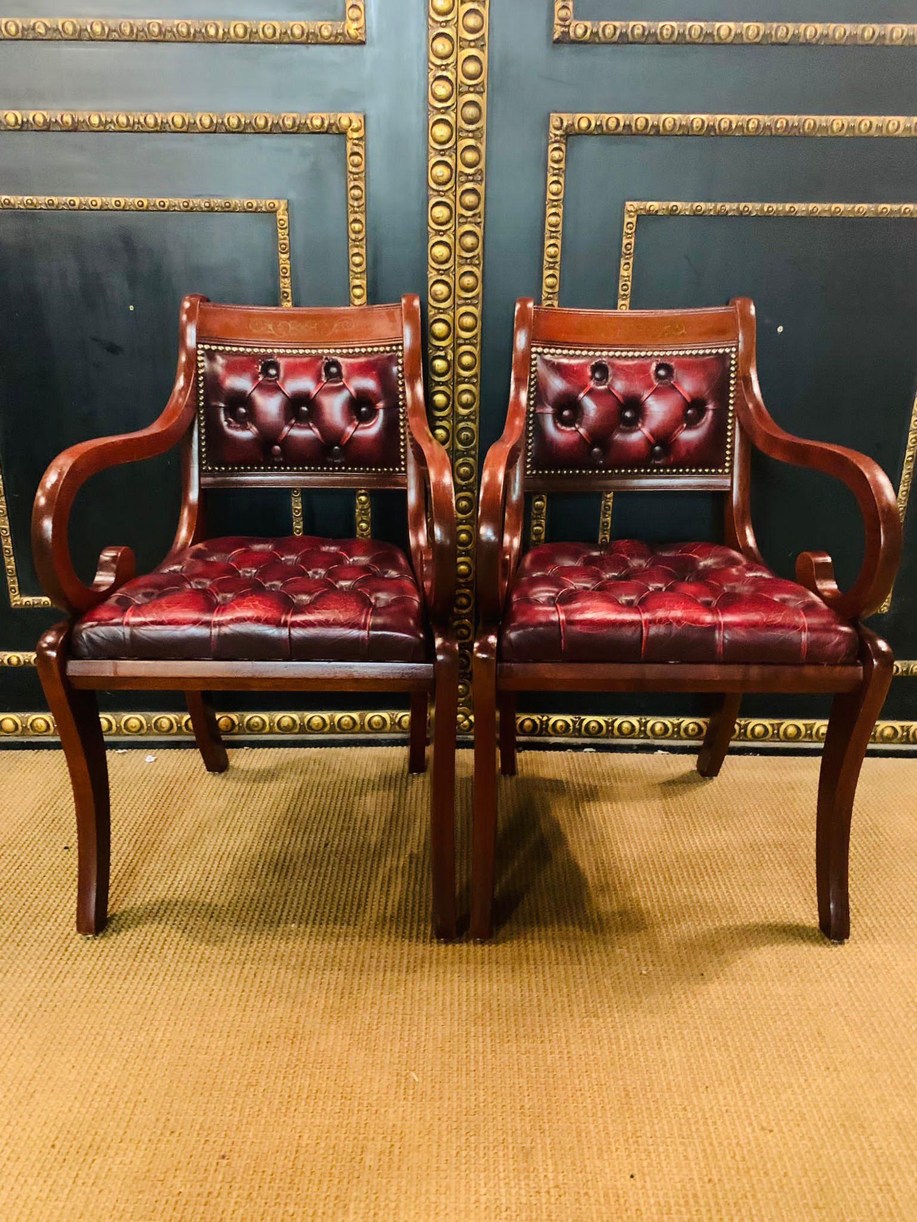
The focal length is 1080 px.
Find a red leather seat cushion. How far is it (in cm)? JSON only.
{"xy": [664, 607], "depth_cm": 142.2}
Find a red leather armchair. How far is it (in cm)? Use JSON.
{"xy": [677, 588], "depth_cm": 152.6}
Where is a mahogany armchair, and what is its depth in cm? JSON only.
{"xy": [263, 584], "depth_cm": 152.9}
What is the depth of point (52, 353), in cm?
188.5
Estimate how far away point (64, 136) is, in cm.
178.2
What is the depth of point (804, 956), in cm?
151.7
